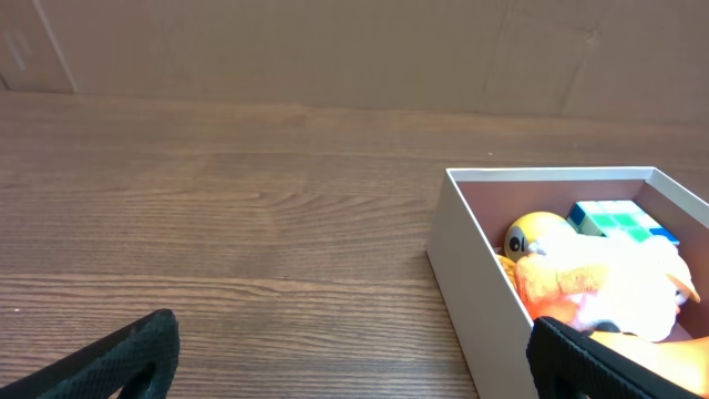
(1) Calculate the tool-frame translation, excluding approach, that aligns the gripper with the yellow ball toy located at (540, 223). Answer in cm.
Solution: right by 15.3 centimeters; down by 7.5 centimeters
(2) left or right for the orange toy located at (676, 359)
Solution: right
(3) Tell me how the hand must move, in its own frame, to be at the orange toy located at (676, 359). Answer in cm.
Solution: right by 18.5 centimeters; down by 10.0 centimeters; forward by 7.4 centimeters
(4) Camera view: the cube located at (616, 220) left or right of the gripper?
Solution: right
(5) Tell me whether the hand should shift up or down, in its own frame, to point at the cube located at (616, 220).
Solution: down
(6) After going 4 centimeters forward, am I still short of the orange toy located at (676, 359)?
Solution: yes
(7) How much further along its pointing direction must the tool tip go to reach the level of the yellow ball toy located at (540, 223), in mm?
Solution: around 188 millimeters
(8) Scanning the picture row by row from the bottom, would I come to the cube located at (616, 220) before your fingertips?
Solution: no
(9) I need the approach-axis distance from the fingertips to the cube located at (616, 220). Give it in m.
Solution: around 0.196 meters
